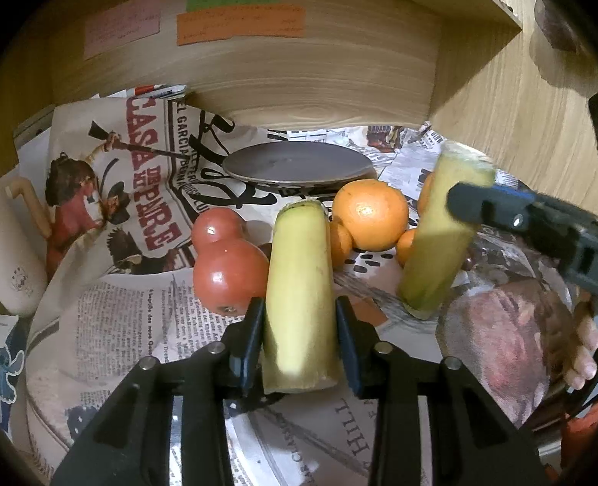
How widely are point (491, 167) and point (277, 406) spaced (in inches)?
6.43

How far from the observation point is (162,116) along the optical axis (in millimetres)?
214

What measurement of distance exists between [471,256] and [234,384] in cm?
20.8

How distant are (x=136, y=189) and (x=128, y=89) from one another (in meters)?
0.191

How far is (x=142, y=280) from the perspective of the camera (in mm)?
154

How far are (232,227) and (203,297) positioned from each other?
0.056 metres

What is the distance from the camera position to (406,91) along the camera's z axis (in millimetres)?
388

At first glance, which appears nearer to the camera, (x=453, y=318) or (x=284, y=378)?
(x=284, y=378)

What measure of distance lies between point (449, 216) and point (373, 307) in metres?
0.080

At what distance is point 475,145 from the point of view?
338mm

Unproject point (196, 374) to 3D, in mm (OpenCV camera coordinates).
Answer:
(-33, 42, 62)

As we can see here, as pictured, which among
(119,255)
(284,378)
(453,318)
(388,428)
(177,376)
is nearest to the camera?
(388,428)

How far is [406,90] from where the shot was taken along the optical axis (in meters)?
0.387

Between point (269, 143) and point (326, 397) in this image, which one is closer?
point (326, 397)

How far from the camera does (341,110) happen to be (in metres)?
0.395

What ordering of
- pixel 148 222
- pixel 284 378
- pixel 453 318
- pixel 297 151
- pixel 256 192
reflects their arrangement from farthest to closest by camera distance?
pixel 297 151 > pixel 256 192 > pixel 148 222 > pixel 453 318 > pixel 284 378

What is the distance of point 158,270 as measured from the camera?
0.549 feet

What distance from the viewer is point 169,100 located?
0.209 metres

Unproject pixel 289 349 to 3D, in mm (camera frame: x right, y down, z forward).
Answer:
(-4, 44, 91)

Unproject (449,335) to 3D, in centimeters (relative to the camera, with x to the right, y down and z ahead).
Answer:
(10.2, 6.3, 12.7)

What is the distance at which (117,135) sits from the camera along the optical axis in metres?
0.193

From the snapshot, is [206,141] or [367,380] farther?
[206,141]

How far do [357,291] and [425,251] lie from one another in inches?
2.28
